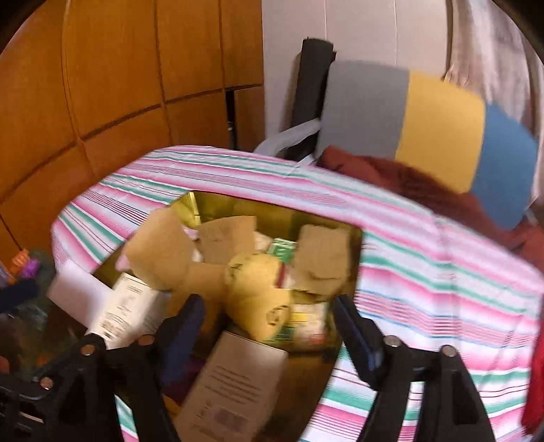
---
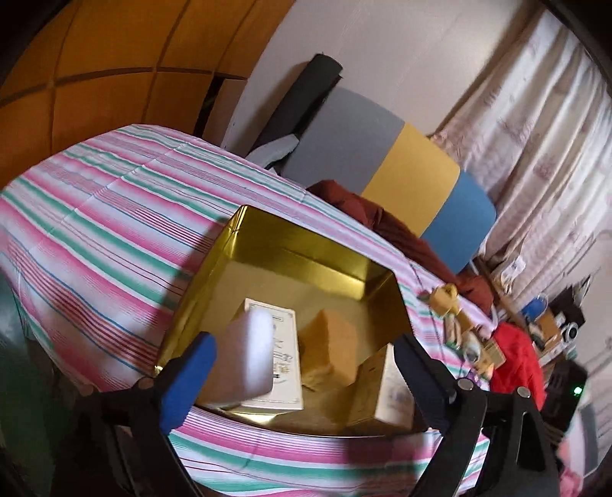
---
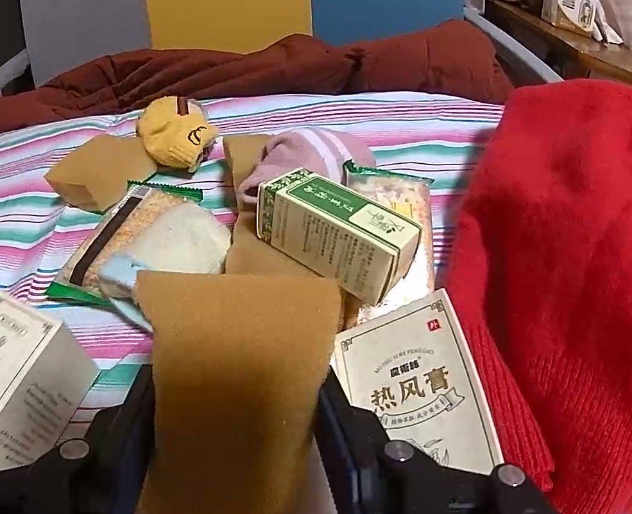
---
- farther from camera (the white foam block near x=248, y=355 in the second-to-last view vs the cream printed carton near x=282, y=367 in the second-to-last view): the cream printed carton
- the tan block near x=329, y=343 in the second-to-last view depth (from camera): 21.7 cm
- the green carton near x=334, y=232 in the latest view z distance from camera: 16.8 cm
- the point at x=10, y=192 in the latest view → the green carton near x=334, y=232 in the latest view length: 32.6 cm
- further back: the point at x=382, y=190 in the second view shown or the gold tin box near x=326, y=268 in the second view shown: the point at x=382, y=190 in the second view shown
